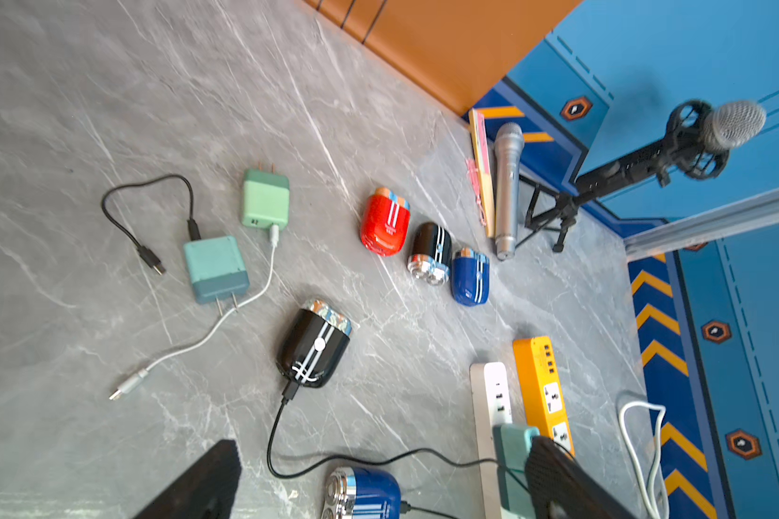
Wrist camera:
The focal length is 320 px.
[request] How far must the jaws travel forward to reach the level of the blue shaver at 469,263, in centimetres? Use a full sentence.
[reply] The gripper's remaining advance to be level with the blue shaver at 469,263 is 31.5 cm.
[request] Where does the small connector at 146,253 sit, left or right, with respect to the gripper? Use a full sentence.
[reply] To center on the small connector at 146,253, the arm must translate left.
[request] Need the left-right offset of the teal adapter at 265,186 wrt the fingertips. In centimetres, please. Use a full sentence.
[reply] The side-to-side move that centers the gripper on the teal adapter at 265,186 is 11.2 cm left.
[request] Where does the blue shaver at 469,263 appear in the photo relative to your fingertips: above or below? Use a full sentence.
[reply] The blue shaver at 469,263 appears above the fingertips in the photo.
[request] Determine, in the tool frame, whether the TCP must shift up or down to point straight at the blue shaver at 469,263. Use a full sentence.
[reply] For pointing at the blue shaver at 469,263, the required vertical shift in the gripper's own frame is down.
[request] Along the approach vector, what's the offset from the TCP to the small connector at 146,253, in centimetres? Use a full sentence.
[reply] Looking down the gripper's axis, the fingertips are behind the small connector at 146,253 by 16.9 cm.
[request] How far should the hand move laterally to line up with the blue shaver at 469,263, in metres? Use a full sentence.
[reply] The lateral shift required before the jaws line up with the blue shaver at 469,263 is 0.110 m right.
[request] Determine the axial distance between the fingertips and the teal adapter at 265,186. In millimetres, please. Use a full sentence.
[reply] Ignoring sideways offset, the teal adapter at 265,186 is ahead of the fingertips along the gripper's pointing direction by 238 mm.
